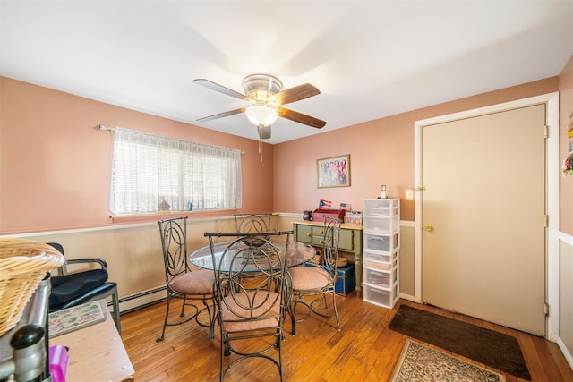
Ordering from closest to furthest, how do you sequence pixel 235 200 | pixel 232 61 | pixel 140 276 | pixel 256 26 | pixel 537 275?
1. pixel 256 26
2. pixel 232 61
3. pixel 537 275
4. pixel 140 276
5. pixel 235 200

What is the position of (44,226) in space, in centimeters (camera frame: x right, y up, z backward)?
(-230, -34, -214)

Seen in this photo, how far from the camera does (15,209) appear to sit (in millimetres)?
2008

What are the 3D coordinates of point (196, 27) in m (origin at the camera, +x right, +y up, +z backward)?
(-0.57, 1.04, -1.43)

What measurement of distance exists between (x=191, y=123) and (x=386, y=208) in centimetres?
284

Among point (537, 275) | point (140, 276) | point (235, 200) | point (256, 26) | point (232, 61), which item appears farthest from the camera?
point (235, 200)

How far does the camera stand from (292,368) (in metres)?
1.71

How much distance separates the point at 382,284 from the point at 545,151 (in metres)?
1.98

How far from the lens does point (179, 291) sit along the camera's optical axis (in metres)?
1.97

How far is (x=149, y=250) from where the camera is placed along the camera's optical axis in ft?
9.01

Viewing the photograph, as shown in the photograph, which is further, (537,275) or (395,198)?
(395,198)

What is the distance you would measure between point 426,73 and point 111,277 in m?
3.72

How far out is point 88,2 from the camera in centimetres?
125

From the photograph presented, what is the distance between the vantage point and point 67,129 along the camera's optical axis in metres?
2.27

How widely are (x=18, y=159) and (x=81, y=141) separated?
48cm

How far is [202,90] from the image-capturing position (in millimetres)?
2250

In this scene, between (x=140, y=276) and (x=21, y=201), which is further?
(x=140, y=276)

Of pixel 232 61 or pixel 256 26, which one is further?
pixel 232 61

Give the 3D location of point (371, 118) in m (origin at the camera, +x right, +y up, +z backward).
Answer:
(1.15, 0.99, -3.07)

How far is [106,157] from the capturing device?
250 centimetres

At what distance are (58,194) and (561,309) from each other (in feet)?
15.2

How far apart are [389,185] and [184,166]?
2.78m

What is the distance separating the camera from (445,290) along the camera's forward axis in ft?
8.30
